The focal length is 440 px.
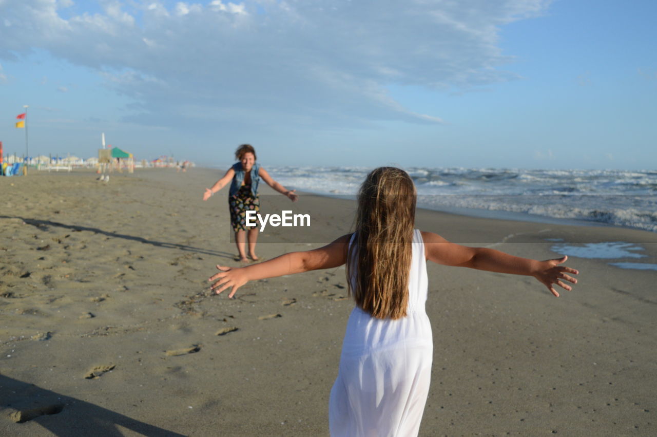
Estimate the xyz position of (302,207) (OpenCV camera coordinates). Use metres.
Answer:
(-0.82, -0.33, 13.70)

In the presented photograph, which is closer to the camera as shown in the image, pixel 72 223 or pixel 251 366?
pixel 251 366

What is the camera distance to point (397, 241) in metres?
1.81

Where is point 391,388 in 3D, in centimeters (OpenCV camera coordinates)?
(24, 65, 169)

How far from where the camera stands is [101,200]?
1262 centimetres

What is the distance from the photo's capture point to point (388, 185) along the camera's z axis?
1.80 m

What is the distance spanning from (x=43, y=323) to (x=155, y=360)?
125 centimetres

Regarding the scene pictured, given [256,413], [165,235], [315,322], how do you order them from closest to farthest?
[256,413] < [315,322] < [165,235]

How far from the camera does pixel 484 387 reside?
3.07m

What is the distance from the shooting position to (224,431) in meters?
2.49

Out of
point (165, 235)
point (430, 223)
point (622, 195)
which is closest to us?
point (165, 235)

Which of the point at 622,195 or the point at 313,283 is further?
the point at 622,195

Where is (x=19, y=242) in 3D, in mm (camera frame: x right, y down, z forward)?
(-4512, 352, 6480)

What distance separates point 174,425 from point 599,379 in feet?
9.43

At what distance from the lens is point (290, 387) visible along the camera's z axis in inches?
119

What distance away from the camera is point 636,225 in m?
10.7

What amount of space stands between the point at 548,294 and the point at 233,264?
13.9 ft

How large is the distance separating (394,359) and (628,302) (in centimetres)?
439

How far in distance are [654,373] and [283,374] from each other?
2.69 metres

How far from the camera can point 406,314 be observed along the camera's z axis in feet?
5.80

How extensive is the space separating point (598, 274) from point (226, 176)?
5.37 meters

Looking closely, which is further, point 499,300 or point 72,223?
point 72,223

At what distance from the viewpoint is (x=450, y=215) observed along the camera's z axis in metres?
13.1
